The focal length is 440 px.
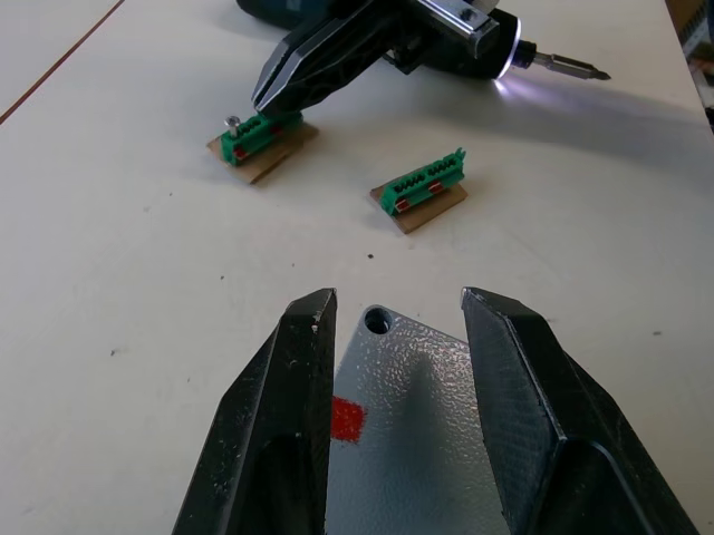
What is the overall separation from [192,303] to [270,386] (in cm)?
11.9

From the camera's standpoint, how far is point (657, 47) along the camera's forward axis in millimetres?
349

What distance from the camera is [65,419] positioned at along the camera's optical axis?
0.14 m

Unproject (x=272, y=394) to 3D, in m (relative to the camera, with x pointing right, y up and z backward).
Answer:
(-0.012, -0.019, -0.064)

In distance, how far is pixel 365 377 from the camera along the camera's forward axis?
0.366 feet

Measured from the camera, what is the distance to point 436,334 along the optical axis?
12.2cm

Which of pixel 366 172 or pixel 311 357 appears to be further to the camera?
pixel 366 172

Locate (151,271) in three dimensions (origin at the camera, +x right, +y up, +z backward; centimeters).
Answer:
(-8.3, -0.2, -17.7)

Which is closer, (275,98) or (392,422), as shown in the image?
(392,422)

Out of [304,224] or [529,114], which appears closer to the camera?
[304,224]

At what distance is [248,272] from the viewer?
18.4 centimetres

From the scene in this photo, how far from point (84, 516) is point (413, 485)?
103mm

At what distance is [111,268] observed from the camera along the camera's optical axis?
0.17 metres

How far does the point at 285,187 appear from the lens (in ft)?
0.69

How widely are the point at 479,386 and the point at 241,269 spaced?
0.12 metres

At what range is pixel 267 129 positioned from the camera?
0.697 ft

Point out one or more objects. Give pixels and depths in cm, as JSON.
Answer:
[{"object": "lid", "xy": [430, 414], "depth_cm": 10.9}]

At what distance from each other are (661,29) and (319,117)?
0.33 m
